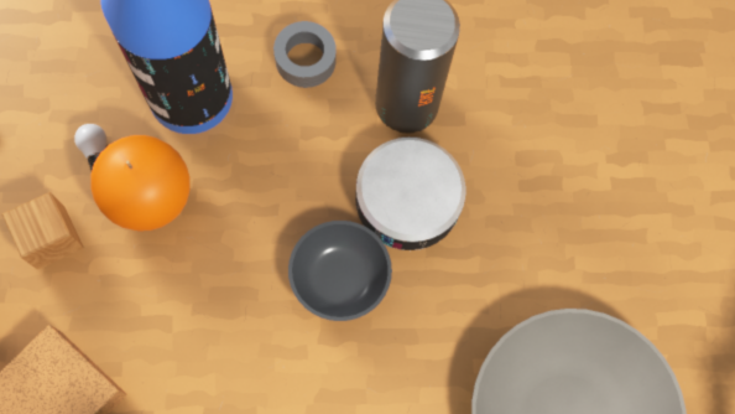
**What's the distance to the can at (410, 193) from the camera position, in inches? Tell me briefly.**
Roughly 25.5 in.

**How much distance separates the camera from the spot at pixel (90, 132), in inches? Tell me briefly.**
26.2 in.

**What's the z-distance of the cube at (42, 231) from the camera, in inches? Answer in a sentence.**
It's about 24.6 in away.

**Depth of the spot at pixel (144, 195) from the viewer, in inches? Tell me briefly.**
Estimated at 24.1 in.

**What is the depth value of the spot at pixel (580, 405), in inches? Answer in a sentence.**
That's 24.9 in.

